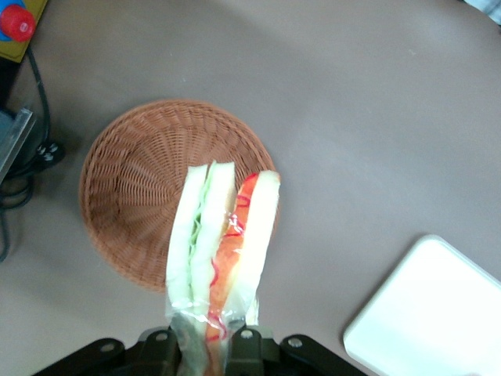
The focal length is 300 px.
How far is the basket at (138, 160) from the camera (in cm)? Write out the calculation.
True size ≈ 27.3 cm
Edges: (98, 250), (224, 111)
Apparent size = √((224 - 98)² + (250 - 111)²) = 188 px
Distance = focal length × true size / apparent size = 300 × 27.3 / 188 = 43.6 cm
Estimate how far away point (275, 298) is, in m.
0.533
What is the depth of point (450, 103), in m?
0.497
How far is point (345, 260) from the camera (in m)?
0.529
